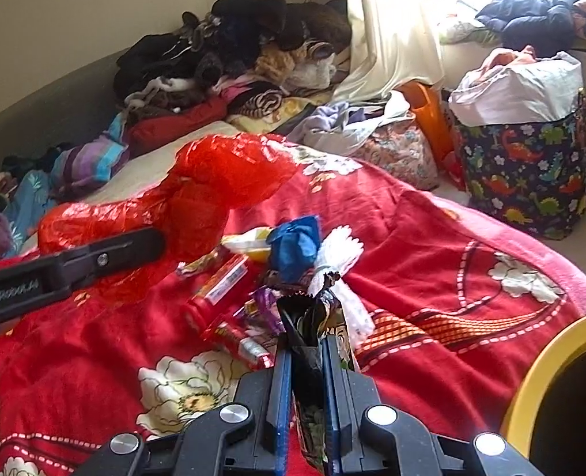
**What depth does the camera see point <185, 448> at? I need it in centimetres. Tell me briefly.**
Estimated at 6.3 centimeters.

**Could you estimate how far point <203, 121> is from the camera? I need it in centimetres. Tell me briefly.**
160.1 centimeters from the camera.

**Please estimate how far point <410, 56> lies from point <185, 448>. I need it in centimetres. Tell me briefly.**
Somewhere around 186.1 centimeters.

